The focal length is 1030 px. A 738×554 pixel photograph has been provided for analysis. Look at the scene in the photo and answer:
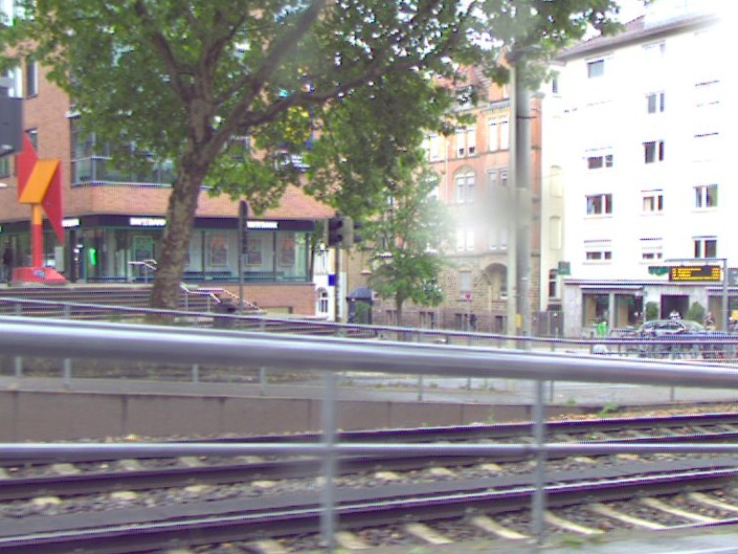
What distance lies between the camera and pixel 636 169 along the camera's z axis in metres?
63.7

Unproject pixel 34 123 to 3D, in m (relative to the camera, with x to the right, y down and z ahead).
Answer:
(-14.98, -6.58, 45.26)

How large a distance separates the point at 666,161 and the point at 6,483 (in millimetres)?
58280

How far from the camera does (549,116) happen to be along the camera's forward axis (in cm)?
7221

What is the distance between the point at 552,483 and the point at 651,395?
25.1ft

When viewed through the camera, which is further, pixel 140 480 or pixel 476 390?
pixel 476 390

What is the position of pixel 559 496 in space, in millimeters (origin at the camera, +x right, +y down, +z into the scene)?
(1592, 1786, 8765)

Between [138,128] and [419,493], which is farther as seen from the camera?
[138,128]

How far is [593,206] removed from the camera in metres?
66.5

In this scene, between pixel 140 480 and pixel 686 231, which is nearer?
pixel 140 480

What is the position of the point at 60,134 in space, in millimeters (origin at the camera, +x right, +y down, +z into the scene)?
(-13258, -5838, 43548)

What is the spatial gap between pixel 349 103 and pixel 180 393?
1534cm

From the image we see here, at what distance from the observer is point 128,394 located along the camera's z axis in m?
11.1

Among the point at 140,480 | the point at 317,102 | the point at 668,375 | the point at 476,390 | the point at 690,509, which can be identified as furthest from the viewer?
the point at 317,102

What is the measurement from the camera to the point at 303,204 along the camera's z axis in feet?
157

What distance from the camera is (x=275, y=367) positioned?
62.0ft

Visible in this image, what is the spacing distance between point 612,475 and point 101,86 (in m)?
14.8

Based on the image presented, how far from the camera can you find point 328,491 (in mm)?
8285

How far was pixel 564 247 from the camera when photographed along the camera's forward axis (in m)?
68.2

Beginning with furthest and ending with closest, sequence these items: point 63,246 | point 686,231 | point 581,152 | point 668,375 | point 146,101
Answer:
point 581,152 > point 686,231 > point 63,246 > point 146,101 > point 668,375

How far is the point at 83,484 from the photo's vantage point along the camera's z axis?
7.64 m

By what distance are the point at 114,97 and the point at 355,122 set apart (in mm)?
6468

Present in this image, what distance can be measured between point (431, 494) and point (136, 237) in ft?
129
